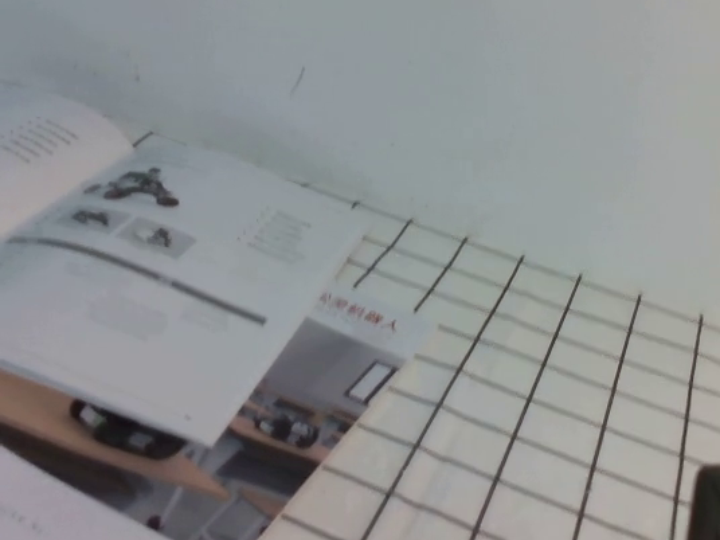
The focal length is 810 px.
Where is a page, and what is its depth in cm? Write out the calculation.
Location: (156, 289)
Edge pixels: (25, 225), (291, 333)
Size in pixels = √((291 − 25)² + (333 − 225)²) = 287 px
True size ≈ 19.5 cm
Distance = focal length × true size / size in pixels = 810 × 19.5 / 287 = 55.0 cm
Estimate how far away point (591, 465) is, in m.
0.474
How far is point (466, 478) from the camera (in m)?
0.443
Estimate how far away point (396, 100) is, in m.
0.620
